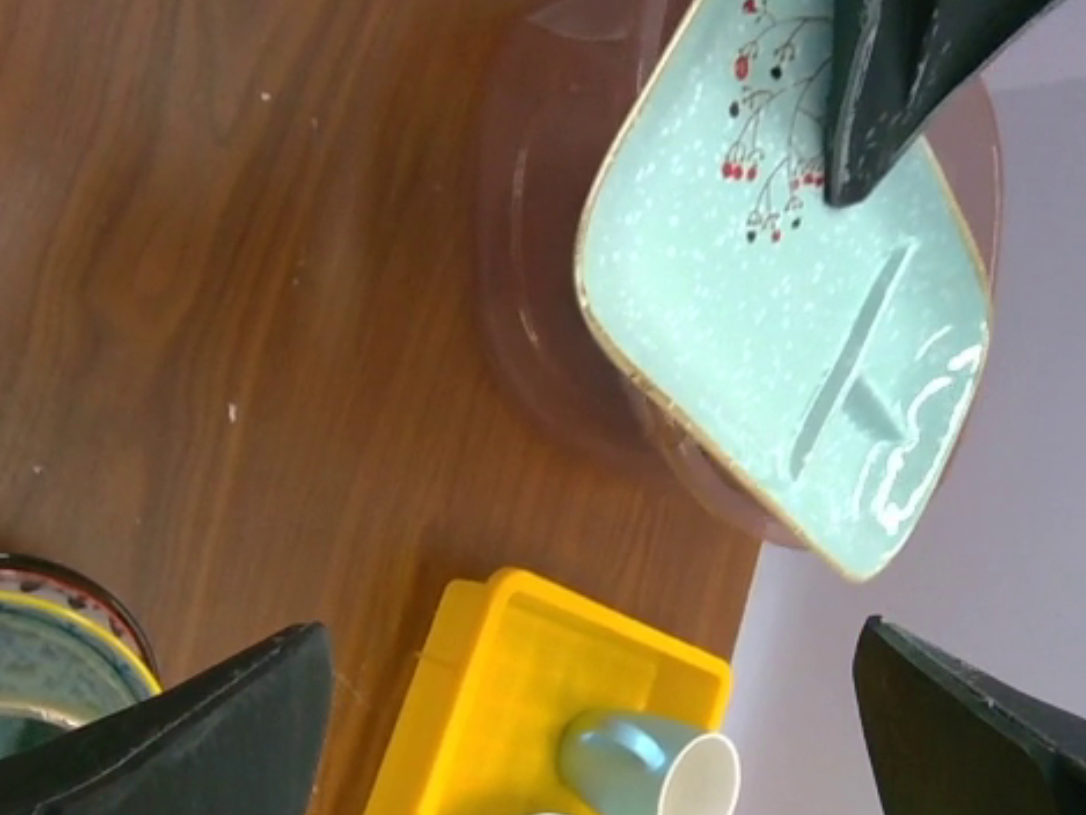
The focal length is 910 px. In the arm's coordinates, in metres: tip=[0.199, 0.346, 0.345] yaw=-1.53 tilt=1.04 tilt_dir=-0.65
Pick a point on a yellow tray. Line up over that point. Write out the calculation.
Yellow tray: at (522, 654)
Where the gripper would land: (4, 492)
Gap right in the image ≈ 0.282 m
Gap up in the image ≈ -0.128 m
Image right, in the arm's axes = (cos(yaw), sin(yaw)) = (cos(-1.53), sin(-1.53)) = (0.041, -0.999)
Image up, in the arm's axes = (-sin(yaw), cos(yaw)) = (0.999, 0.041)
Move = gap right × image right + gap up × image up = 0.282 × (0.041, -0.999) + (-0.128) × (0.999, 0.041) = (-0.116, -0.287) m
Goal = tip + move = (0.199, 0.346) + (-0.116, -0.287) = (0.083, 0.059) m
Length of the move = √((-0.116)² + (-0.287)²) = 0.310 m
Already lined up (within 0.02 m)? 0.310 ≥ 0.02, so no
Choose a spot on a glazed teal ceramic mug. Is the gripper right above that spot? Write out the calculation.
Glazed teal ceramic mug: at (661, 776)
Where the gripper would land: (4, 492)
Gap right in the image ≈ 0.305 m
Gap up in the image ≈ -0.190 m
Image right, in the arm's axes = (cos(yaw), sin(yaw)) = (cos(-1.53), sin(-1.53)) = (0.041, -0.999)
Image up, in the arm's axes = (-sin(yaw), cos(yaw)) = (0.999, 0.041)
Move = gap right × image right + gap up × image up = 0.305 × (0.041, -0.999) + (-0.190) × (0.999, 0.041) = (-0.177, -0.312) m
Goal = tip + move = (0.199, 0.346) + (-0.177, -0.312) = (0.022, 0.034) m
Length of the move = √((-0.177)² + (-0.312)²) = 0.359 m
Lined up (within 0.02 m)? 0.359 ≥ 0.02, so no
